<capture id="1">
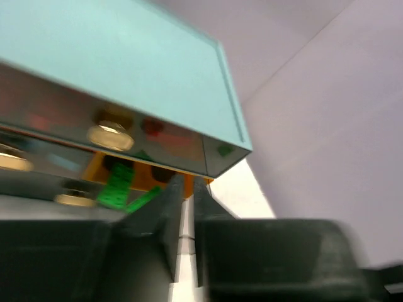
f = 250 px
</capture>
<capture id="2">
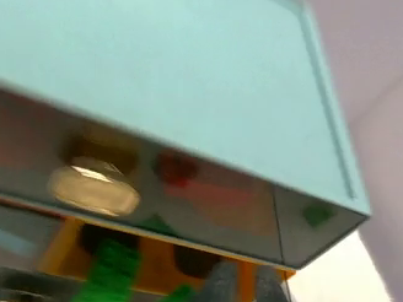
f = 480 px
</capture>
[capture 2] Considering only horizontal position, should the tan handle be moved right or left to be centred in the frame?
Right.
